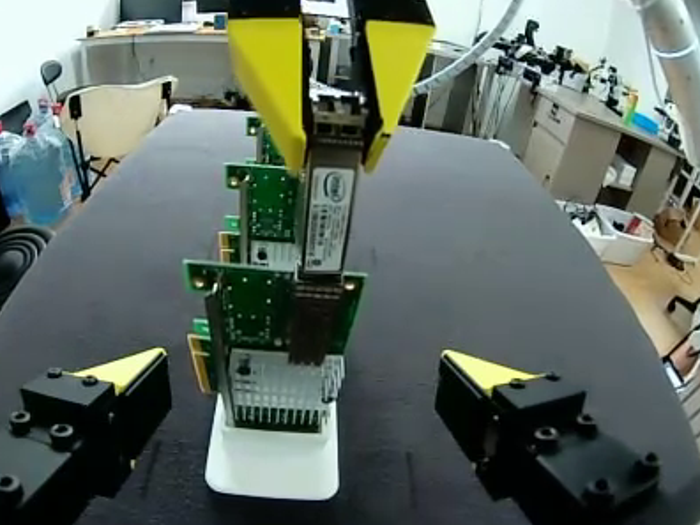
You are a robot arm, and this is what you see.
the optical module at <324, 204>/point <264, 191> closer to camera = optical module at <324, 204>
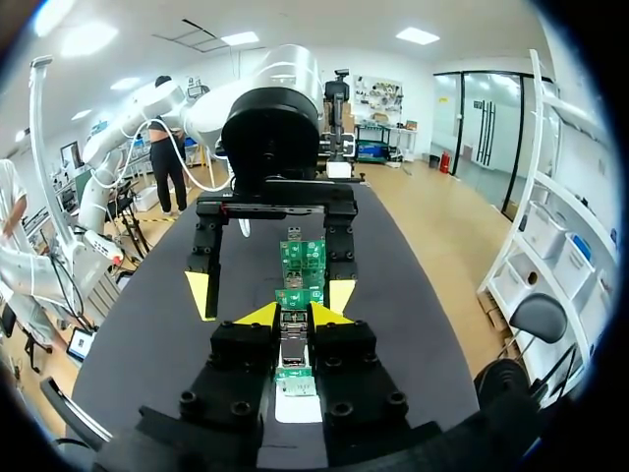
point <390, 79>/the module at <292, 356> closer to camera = module at <292, 356>
